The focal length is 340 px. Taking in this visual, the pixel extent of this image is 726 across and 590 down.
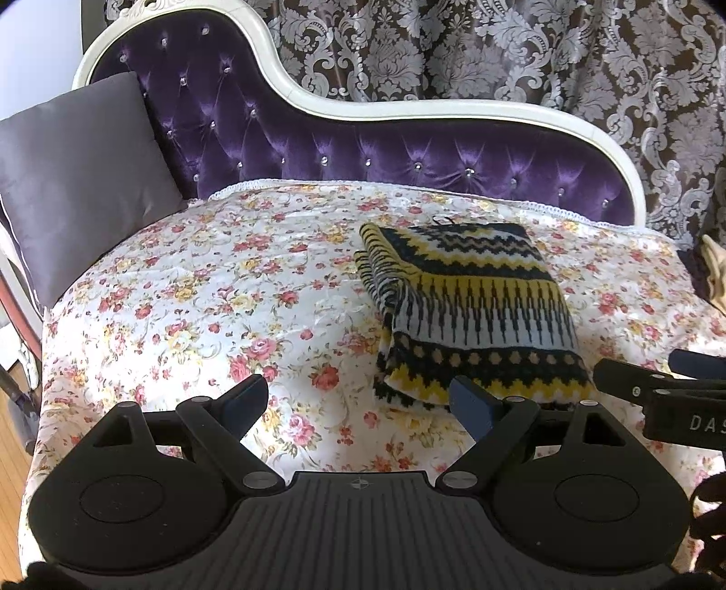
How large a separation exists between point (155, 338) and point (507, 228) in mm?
441

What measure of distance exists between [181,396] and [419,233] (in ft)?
1.023

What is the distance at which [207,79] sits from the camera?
0.536 metres

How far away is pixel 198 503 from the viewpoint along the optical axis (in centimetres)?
4.9

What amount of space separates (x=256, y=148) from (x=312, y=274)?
40.2 cm

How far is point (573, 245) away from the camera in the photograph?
453 millimetres

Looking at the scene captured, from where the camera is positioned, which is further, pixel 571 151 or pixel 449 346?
pixel 571 151

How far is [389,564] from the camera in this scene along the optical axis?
0.130ft

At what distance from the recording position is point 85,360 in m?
0.333

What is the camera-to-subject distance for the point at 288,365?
0.298m

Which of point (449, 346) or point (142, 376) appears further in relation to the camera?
point (142, 376)

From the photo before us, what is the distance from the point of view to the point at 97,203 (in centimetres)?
41.4

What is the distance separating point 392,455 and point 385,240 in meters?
0.221

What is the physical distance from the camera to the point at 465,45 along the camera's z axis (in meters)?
0.441

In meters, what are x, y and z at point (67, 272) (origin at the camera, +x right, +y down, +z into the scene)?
(-0.458, -0.052, 0.385)

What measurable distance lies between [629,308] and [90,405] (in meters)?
0.678

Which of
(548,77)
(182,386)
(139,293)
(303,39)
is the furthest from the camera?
(303,39)

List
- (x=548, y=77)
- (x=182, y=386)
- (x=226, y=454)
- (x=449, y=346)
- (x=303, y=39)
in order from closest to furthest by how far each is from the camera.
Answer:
(x=226, y=454), (x=449, y=346), (x=182, y=386), (x=548, y=77), (x=303, y=39)

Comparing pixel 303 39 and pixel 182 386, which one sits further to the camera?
pixel 303 39

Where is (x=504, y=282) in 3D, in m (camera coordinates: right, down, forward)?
(0.140, -0.022, 0.304)

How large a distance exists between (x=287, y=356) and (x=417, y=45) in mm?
570

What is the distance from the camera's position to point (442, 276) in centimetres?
30.9

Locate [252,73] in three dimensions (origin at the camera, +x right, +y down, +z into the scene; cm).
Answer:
(-22.0, -47.9, 55.8)
